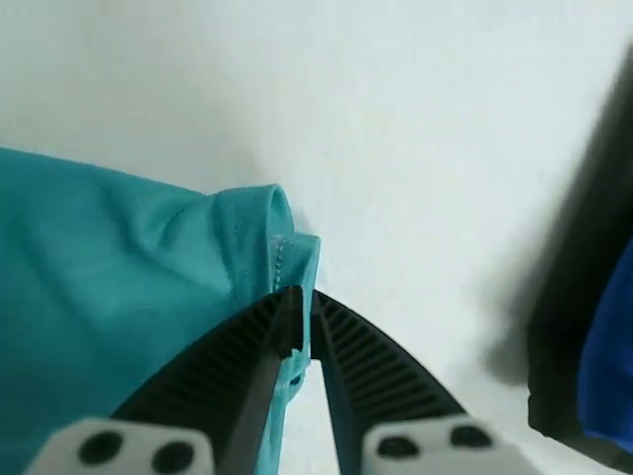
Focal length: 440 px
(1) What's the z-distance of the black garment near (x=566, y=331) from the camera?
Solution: It's about 17.0cm away.
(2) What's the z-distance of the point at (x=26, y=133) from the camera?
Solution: It's about 17.0cm away.
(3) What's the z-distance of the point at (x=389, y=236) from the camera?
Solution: It's about 17.6cm away.
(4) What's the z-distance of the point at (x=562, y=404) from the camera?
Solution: It's about 15.9cm away.
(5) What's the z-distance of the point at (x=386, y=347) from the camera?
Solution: It's about 10.6cm away.
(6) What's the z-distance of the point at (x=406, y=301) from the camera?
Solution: It's about 18.0cm away.
